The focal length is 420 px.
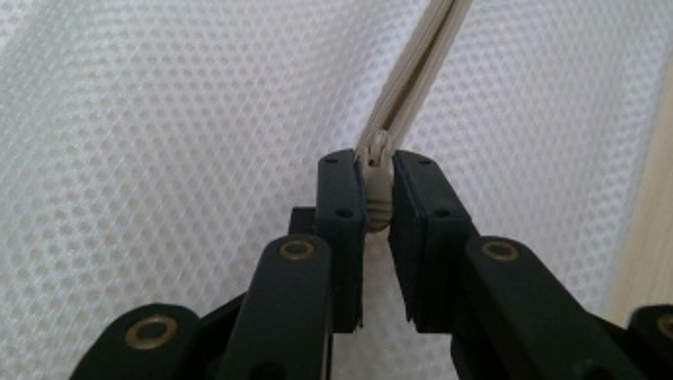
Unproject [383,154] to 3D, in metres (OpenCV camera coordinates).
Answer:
(0.012, -0.009, 0.109)

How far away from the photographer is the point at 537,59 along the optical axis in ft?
0.479

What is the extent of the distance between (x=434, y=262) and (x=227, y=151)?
7.4 centimetres

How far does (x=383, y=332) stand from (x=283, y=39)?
0.093m

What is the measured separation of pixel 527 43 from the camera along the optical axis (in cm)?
14.7

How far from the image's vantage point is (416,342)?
0.115m

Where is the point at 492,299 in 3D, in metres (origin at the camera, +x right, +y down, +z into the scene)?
(0.023, 0.016, 0.062)

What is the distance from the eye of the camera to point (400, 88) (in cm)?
13.4

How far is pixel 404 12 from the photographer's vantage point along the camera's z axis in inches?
5.59

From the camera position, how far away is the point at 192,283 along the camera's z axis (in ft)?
0.390

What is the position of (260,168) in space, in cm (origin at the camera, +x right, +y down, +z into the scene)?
(-2.3, -0.6, 12.8)

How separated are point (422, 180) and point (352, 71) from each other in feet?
0.196

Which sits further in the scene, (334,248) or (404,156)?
(404,156)

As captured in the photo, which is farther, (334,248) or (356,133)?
(356,133)

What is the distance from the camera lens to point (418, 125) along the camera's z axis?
0.435 ft

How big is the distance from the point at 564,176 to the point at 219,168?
0.365ft

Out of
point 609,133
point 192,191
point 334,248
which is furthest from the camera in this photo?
point 609,133

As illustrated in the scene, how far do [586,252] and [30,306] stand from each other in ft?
0.531

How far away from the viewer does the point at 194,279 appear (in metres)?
0.119

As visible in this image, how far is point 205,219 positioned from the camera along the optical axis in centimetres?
12.3

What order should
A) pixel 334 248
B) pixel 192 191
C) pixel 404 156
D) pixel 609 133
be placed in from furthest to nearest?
pixel 609 133 > pixel 192 191 > pixel 404 156 > pixel 334 248

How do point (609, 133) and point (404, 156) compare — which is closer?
point (404, 156)
